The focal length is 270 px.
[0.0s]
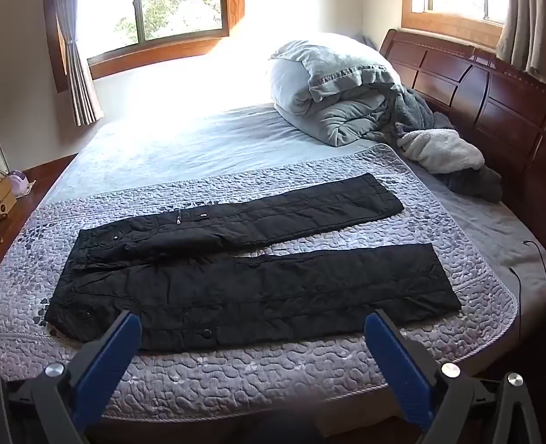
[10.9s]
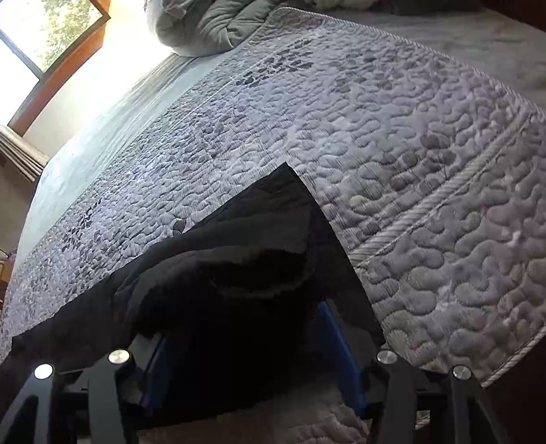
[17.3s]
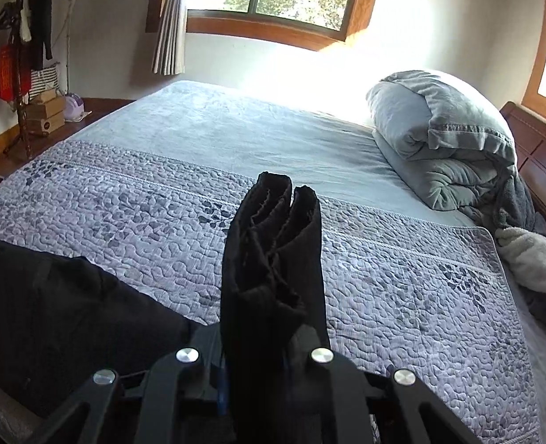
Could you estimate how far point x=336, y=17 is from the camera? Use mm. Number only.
1587
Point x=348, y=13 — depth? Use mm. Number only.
1510
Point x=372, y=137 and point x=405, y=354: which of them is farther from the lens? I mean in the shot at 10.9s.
point x=372, y=137
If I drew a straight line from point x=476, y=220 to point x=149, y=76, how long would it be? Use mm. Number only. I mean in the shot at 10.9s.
1393
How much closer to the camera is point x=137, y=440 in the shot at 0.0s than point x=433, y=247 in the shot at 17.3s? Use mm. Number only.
278
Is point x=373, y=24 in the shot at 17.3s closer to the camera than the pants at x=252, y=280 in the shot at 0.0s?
No.
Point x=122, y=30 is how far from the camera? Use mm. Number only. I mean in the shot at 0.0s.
1579
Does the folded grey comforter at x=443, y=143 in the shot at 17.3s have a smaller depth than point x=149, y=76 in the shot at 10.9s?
Yes.
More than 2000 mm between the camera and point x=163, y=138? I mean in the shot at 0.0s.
No.
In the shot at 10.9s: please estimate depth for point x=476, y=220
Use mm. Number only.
195
